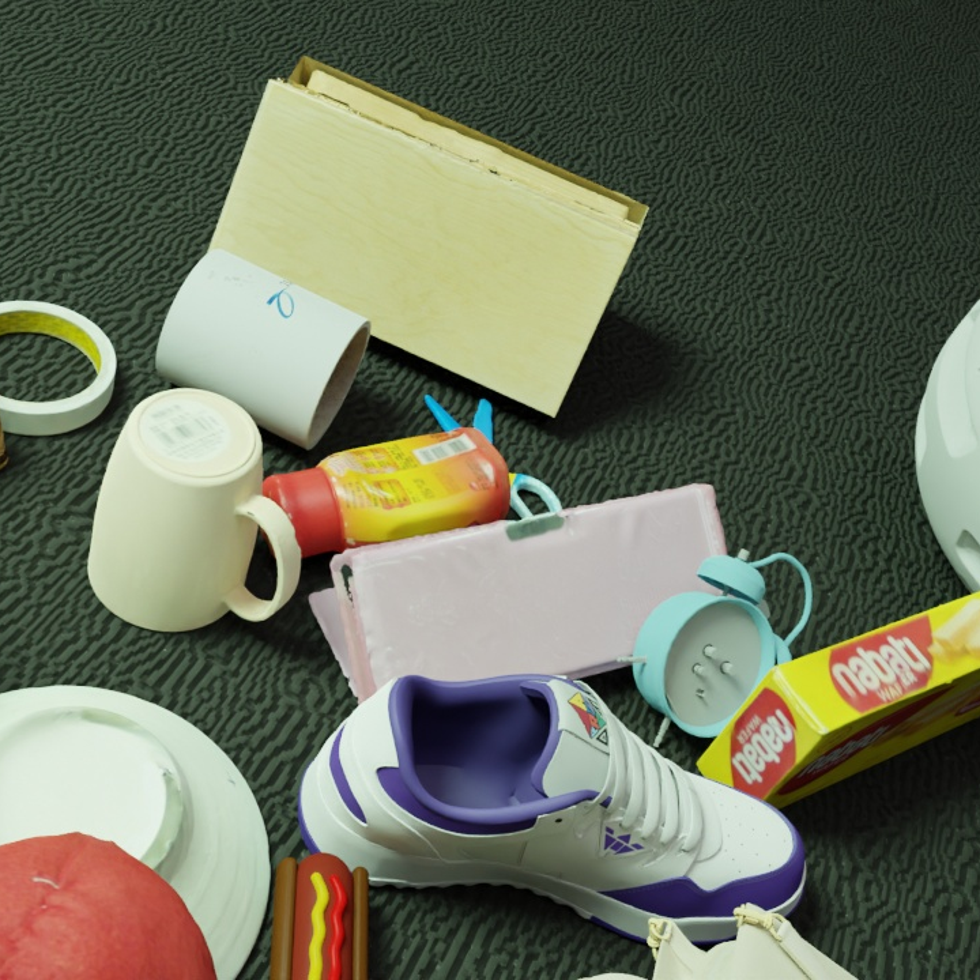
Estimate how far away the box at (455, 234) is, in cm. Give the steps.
Endpoints: (242, 151), (605, 312)
Physical size: about 26.2 cm
Apparent size = sqrt((605 - 242)^2 + (312 - 151)^2) = 397 px
Focal length: about 1250 px
Distance from the camera = focal length * physical size / apparent size = 1250 * 26.2 / 397 = 82.5 cm
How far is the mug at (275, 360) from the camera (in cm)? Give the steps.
Endpoints: (173, 300), (351, 388)
Physical size: about 11.8 cm
Apparent size = sqrt((351 - 173)^2 + (388 - 300)^2) = 199 px
Distance from the camera = focal length * physical size / apparent size = 1250 * 11.8 / 199 = 74.1 cm
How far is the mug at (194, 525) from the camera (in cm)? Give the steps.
Endpoints: (189, 389), (189, 631)
Physical size: about 11.9 cm
Apparent size = 631 - 389 = 242 px
Distance from the camera = focal length * physical size / apparent size = 1250 * 11.9 / 242 = 61.5 cm
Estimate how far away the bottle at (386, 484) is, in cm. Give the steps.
Endpoints: (283, 511), (508, 468)
Physical size: about 12.5 cm
Apparent size = sqrt((508 - 283)^2 + (511 - 468)^2) = 229 px
Distance from the camera = focal length * physical size / apparent size = 1250 * 12.5 / 229 = 68.2 cm
